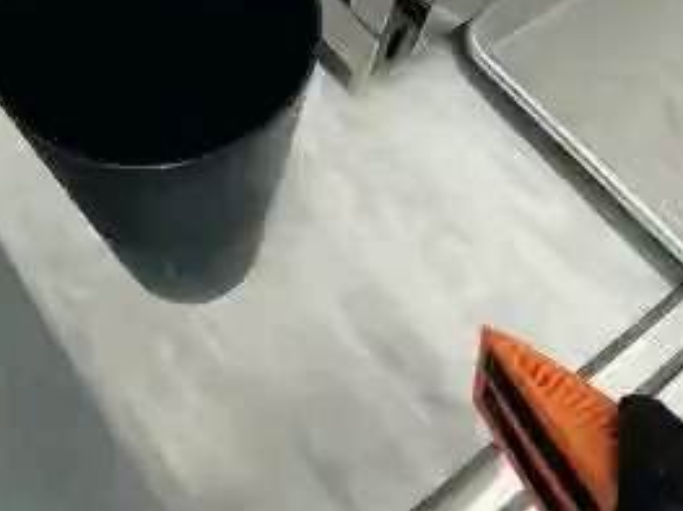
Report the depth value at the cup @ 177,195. I'd estimate 15.8 cm.
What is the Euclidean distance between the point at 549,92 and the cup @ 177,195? 25.9 cm or so.
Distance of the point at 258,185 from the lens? About 18.4 cm.
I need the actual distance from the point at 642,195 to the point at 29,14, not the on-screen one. Just about 30.1 cm.
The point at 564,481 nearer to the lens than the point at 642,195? yes
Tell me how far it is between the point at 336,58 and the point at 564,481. About 26.7 cm, straight-line.
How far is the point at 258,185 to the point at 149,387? It comes to 14.9 cm.
